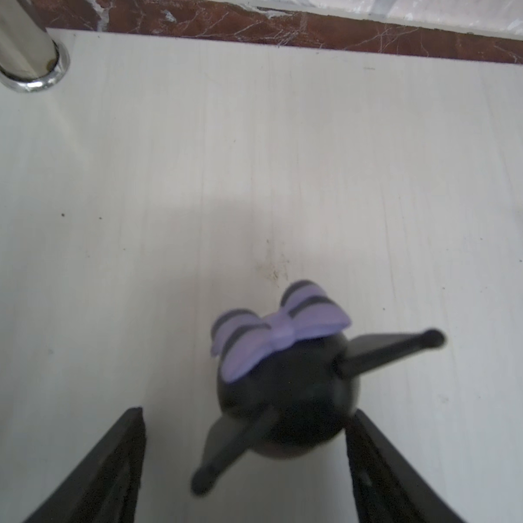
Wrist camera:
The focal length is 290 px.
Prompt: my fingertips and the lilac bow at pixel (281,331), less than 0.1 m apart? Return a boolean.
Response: true

